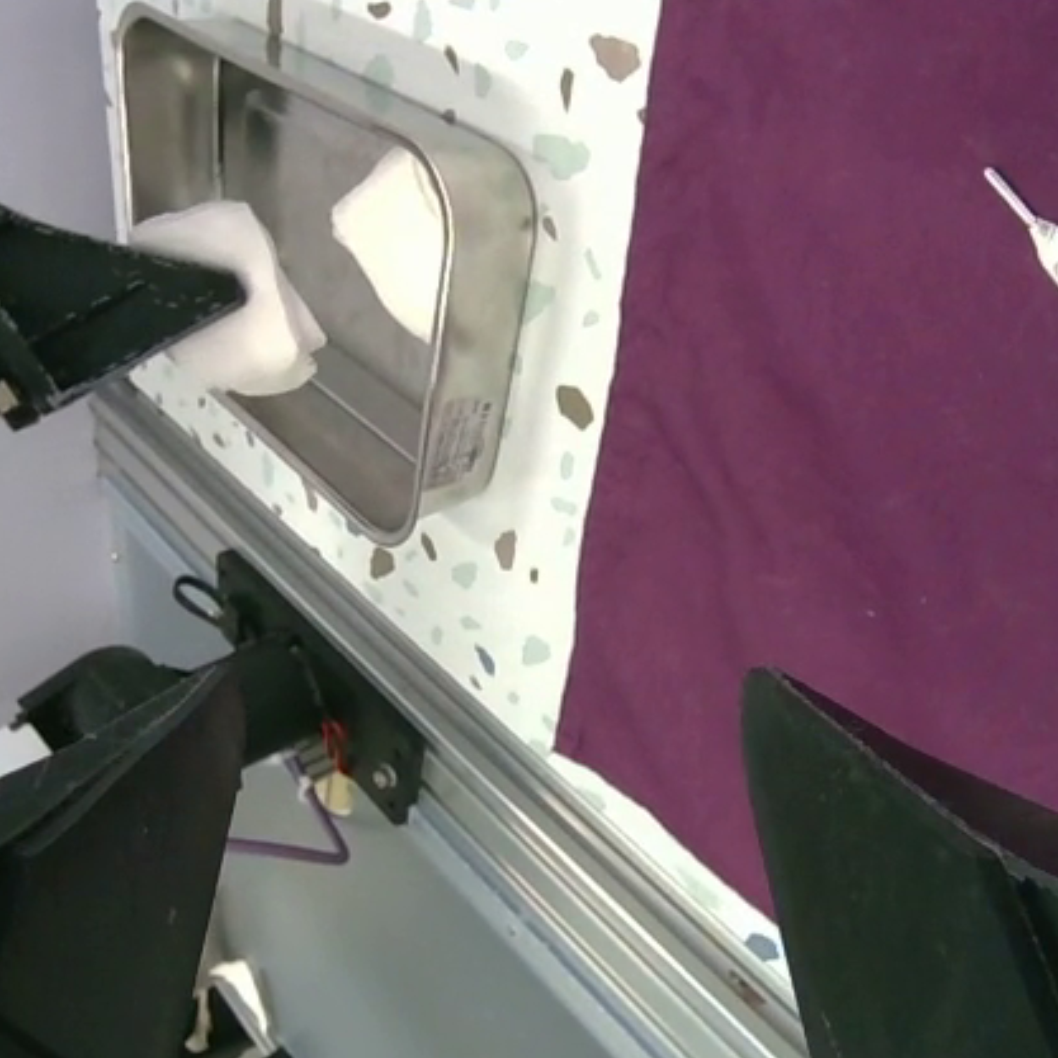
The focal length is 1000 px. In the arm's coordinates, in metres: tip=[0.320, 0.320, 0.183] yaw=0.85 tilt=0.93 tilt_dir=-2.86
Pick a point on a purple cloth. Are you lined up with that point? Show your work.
Purple cloth: at (889, 485)
Where the gripper would land if it went straight down: (990, 456)
Gap right in the image ≈ -0.024 m
Gap up in the image ≈ -0.015 m
Image right, in the arm's axes = (cos(yaw), sin(yaw)) = (cos(0.85), sin(0.85)) = (0.660, 0.751)
Image up, in the arm's axes = (-sin(yaw), cos(yaw)) = (-0.751, 0.660)
Move = gap right × image right + gap up × image up = -0.024 × (0.660, 0.751) + (-0.015) × (-0.751, 0.660) = (-0.005, -0.028) m
Target = tip + move = (0.320, 0.320) + (-0.005, -0.028) = (0.315, 0.292) m
Length of the move = √((-0.005)² + (-0.028)²) = 0.028 m
Lined up (within 0.02 m)? 0.028 ≥ 0.02, so no
